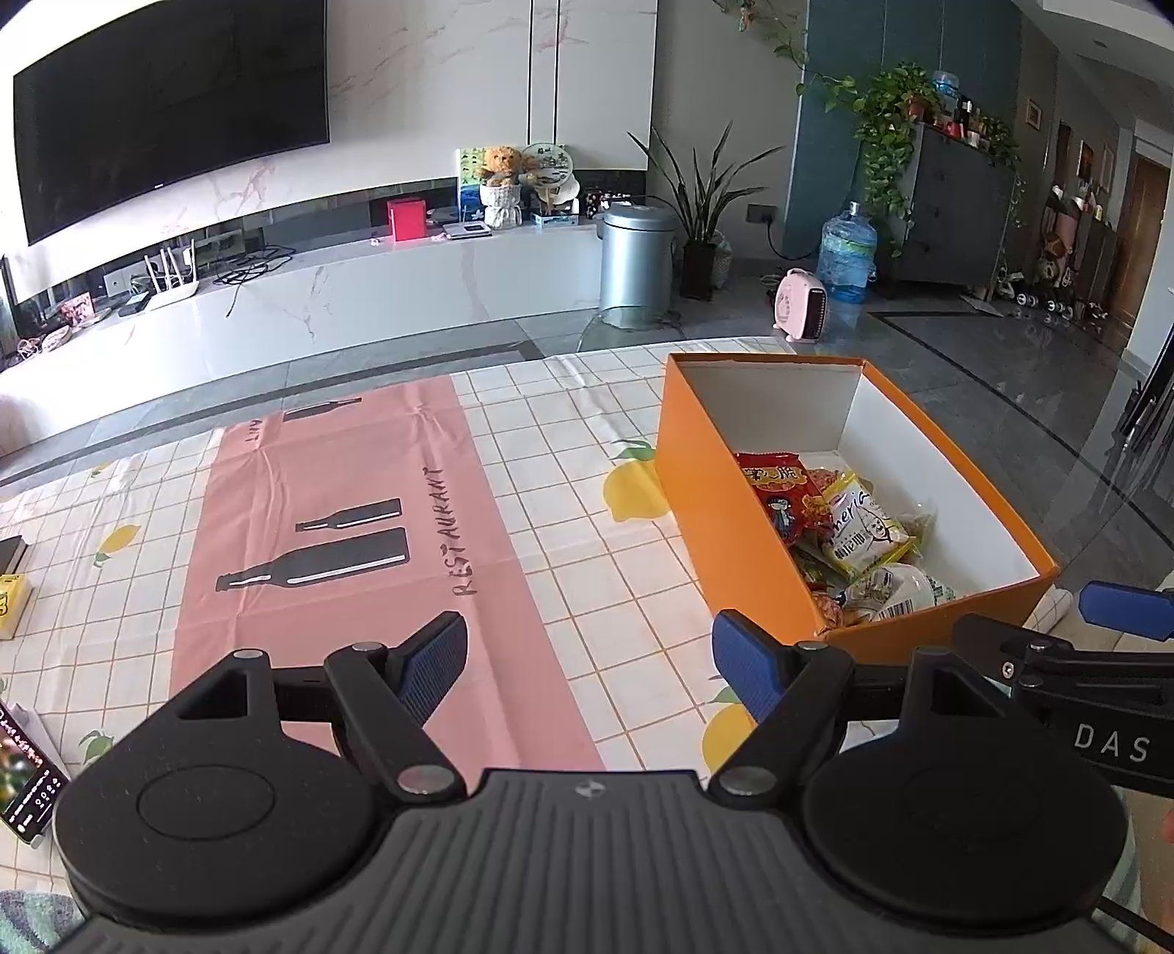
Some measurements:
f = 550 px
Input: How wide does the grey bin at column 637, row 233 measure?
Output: ~24 centimetres.
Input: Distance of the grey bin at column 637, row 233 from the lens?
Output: ~162 centimetres.
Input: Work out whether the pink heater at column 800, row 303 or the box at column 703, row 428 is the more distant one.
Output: The pink heater.
